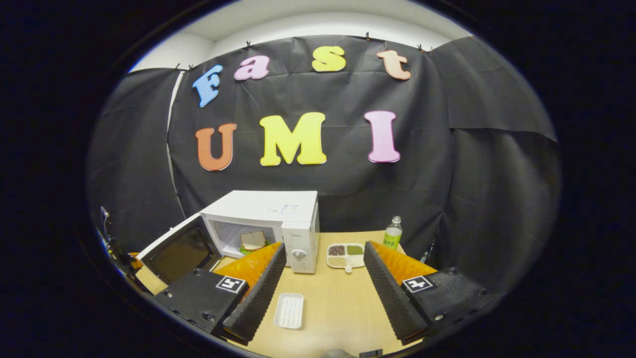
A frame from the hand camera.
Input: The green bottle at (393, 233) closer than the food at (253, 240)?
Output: yes
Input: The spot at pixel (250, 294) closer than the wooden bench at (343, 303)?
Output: yes
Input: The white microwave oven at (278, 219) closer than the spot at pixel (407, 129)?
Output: yes
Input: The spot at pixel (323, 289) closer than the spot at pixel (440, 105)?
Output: yes
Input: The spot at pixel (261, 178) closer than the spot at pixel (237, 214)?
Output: no
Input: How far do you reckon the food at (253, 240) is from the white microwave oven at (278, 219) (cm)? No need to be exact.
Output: 24 cm
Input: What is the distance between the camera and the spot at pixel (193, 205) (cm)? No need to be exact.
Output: 92 cm
